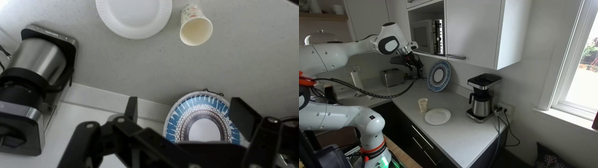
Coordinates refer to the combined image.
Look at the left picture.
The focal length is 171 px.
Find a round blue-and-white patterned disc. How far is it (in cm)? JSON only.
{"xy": [204, 129], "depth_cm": 79.3}
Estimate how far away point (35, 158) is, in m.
0.620
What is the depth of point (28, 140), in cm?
48.1
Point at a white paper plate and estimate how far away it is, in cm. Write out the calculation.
Position in the image: (134, 14)
Opposite edges: (101, 19), (168, 19)
Size in pixels = 168 - 101 = 67 px
Physical size: about 20.5 cm
Depth = focal length * physical size / size in pixels = 171 * 20.5 / 67 = 52.3 cm
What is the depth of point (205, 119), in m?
0.807
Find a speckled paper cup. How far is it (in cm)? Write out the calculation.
Position in the image: (195, 30)
Opposite edges: (180, 24), (212, 26)
Size in pixels = sqrt((212 - 180)^2 + (26 - 24)^2) = 32 px
Physical size: about 8.3 cm
Depth = focal length * physical size / size in pixels = 171 * 8.3 / 32 = 44.4 cm
